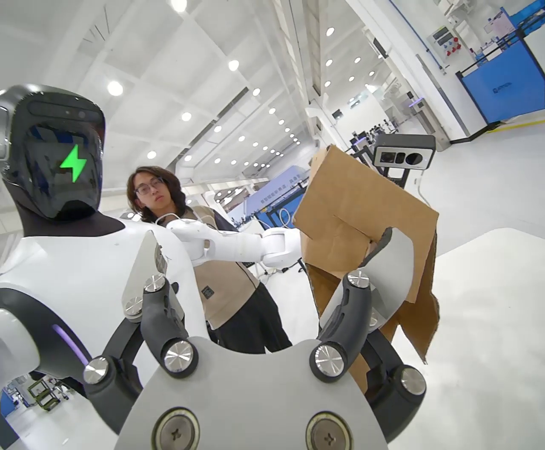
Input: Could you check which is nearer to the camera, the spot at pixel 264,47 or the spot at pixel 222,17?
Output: spot at pixel 222,17
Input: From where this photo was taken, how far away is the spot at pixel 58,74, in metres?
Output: 2.05
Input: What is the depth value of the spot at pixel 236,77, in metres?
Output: 3.71
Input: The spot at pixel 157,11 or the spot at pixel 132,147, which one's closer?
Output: spot at pixel 157,11
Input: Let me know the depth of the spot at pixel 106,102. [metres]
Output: 2.71
